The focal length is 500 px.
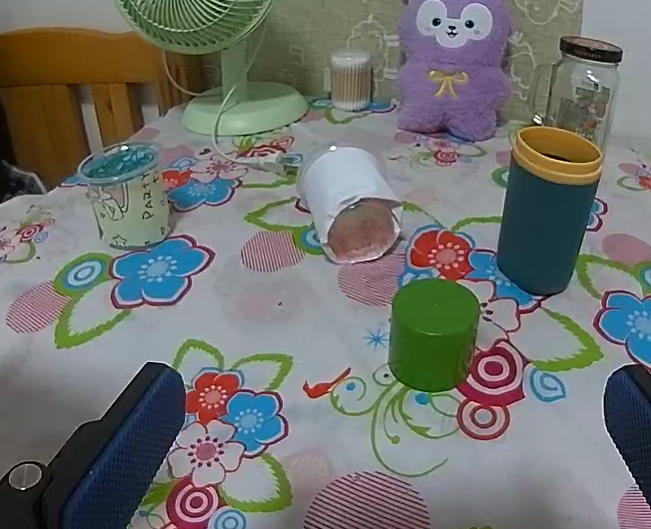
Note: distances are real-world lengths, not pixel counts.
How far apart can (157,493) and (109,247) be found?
0.248 metres

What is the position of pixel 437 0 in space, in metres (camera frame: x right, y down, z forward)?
(0.129, -0.318, 0.534)

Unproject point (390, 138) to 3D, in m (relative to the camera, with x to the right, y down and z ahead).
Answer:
(0.077, -0.151, 0.586)

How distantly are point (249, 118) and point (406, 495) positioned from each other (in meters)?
0.502

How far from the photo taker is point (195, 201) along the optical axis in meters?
0.472

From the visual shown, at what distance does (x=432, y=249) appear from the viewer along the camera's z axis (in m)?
0.395

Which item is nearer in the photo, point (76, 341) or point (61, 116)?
point (76, 341)

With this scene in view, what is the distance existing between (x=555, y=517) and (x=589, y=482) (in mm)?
29

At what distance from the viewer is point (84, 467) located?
0.250 ft

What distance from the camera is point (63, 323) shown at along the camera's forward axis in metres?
0.337

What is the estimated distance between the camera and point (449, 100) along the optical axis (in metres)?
0.551

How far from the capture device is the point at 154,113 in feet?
2.745

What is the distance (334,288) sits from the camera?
362 mm

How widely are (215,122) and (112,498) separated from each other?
1.905 feet

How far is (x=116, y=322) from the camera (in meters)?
0.339

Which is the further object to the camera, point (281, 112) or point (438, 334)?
point (281, 112)

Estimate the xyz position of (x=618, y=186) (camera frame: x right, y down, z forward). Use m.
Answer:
(0.317, -0.082, 0.476)

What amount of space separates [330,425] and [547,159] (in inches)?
8.07

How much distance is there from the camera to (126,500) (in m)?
0.084

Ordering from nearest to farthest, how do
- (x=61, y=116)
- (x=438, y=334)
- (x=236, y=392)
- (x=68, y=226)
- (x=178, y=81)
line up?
(x=438, y=334)
(x=236, y=392)
(x=68, y=226)
(x=178, y=81)
(x=61, y=116)

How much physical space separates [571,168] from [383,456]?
0.668ft

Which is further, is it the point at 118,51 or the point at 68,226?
the point at 118,51

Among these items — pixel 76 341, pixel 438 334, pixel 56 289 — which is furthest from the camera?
pixel 56 289
